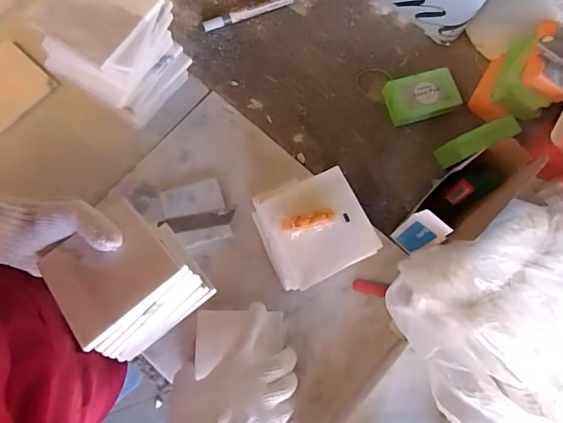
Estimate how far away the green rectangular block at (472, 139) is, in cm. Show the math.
Edge pixels: (436, 161), (518, 120)
Actual size ≈ 11.9 cm
Size in pixels = √((518 - 436)² + (161 - 120)²) = 92 px
Focal length ≈ 450 px
Depth = focal length · actual size / size in pixels = 450 · 11.9 / 92 = 58.2 cm
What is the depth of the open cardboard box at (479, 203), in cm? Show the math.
Edge pixels: (403, 251), (519, 143)
Actual size ≈ 18.7 cm
Size in pixels = √((519 - 403)² + (251 - 143)²) = 158 px
Depth = focal length · actual size / size in pixels = 450 · 18.7 / 158 = 53.3 cm
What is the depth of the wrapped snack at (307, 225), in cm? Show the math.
Edge pixels: (280, 229), (336, 215)
Actual size ≈ 6.0 cm
Size in pixels = √((336 - 280)² + (229 - 215)²) = 58 px
Depth = focal length · actual size / size in pixels = 450 · 6.0 / 58 = 46.6 cm
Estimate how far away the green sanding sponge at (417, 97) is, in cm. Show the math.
Edge pixels: (385, 107), (457, 87)
Actual size ≈ 10.7 cm
Size in pixels = √((457 - 385)² + (107 - 87)²) = 75 px
Depth = focal length · actual size / size in pixels = 450 · 10.7 / 75 = 64.2 cm
